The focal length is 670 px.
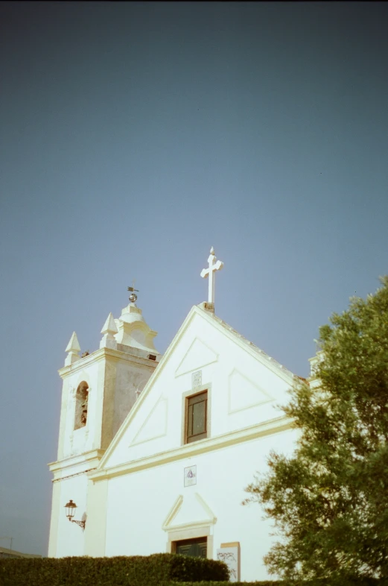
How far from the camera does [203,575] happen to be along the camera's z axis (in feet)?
49.5

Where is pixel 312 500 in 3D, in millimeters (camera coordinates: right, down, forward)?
(2018, 3535, 11500)

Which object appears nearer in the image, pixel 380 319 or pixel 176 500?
pixel 380 319

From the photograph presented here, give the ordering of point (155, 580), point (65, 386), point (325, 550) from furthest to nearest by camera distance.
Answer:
point (65, 386), point (155, 580), point (325, 550)

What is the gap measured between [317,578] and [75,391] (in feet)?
55.2

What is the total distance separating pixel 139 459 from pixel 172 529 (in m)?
2.69

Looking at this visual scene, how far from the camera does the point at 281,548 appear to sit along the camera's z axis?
11523 mm

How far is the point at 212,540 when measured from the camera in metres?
17.6

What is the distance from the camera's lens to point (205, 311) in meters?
21.1

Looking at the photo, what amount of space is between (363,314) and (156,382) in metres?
10.5

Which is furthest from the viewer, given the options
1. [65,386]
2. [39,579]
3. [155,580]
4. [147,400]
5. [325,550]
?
[65,386]

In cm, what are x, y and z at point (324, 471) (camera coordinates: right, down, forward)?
(226, 309, 1170)

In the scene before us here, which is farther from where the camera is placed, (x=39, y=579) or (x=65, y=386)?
(x=65, y=386)

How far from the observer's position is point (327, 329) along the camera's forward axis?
13.2 m

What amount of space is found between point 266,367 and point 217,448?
104 inches

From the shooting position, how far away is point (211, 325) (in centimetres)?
2064

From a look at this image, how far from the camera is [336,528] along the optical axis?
1055 centimetres

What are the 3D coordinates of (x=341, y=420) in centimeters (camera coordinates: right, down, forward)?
(258, 223, 1183)

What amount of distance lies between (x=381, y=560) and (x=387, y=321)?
397 cm

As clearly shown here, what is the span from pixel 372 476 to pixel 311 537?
1388 mm

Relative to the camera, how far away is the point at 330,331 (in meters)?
13.1

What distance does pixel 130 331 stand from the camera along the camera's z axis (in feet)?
90.1

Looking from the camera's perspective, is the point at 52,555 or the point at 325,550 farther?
the point at 52,555
